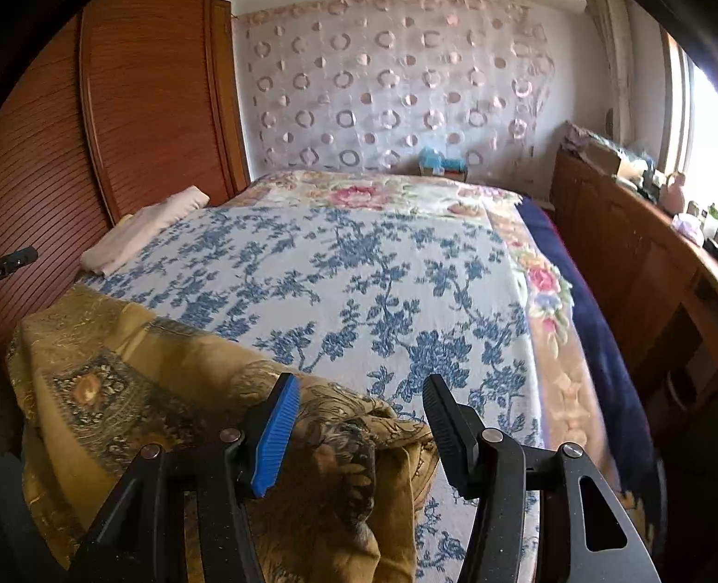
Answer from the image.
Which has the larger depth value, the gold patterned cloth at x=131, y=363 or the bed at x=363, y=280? the bed
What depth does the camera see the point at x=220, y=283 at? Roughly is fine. 30 cm
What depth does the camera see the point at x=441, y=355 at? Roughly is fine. 22 cm
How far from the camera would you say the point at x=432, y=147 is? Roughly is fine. 174 cm
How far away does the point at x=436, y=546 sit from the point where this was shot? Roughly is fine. 10 cm
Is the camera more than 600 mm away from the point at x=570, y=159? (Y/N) Y
